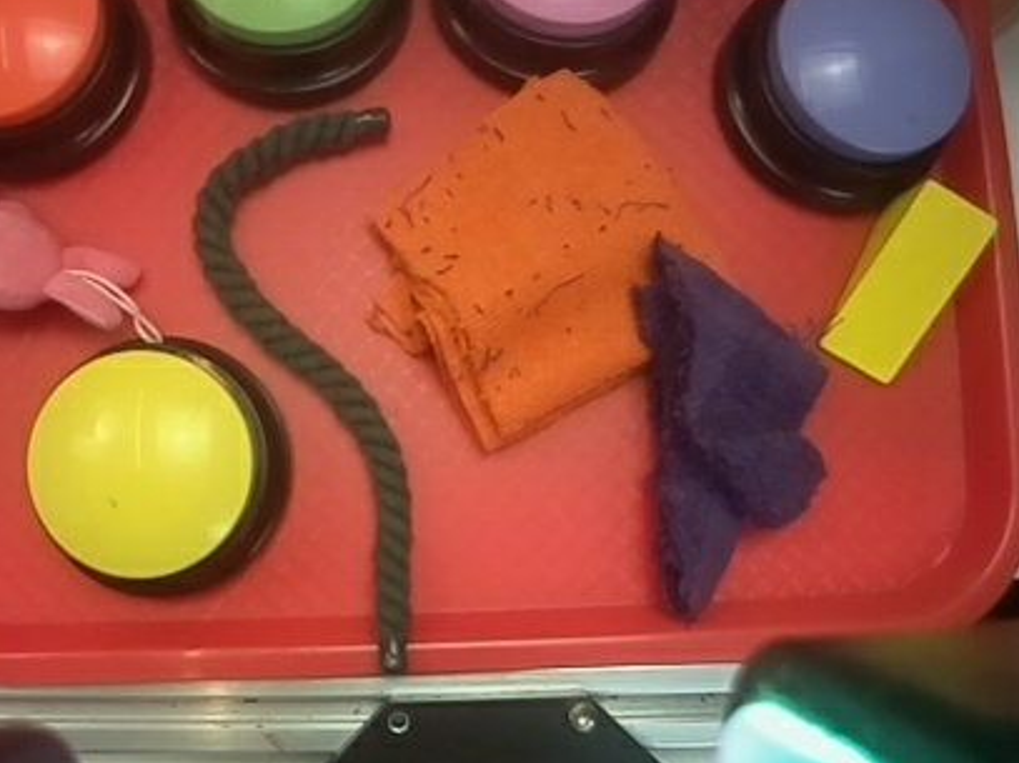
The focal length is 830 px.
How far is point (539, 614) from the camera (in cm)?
28.7
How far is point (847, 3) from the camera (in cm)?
26.4
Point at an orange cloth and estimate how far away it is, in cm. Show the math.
Pixel: (524, 241)
Opposite edges: (434, 354), (656, 163)
Size in pixels = √((656 - 434)² + (354 - 163)²) = 293 px
True size ≈ 10.0 cm
Distance = focal length · true size / size in pixels = 830 · 10.0 / 293 = 28.3 cm
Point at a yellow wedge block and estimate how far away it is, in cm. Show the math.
Pixel: (930, 236)
Opposite edges: (846, 362), (958, 195)
Size in pixels = √((958 - 846)² + (362 - 195)²) = 201 px
True size ≈ 6.9 cm
Distance = focal length · true size / size in pixels = 830 · 6.9 / 201 = 28.5 cm
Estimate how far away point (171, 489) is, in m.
0.258
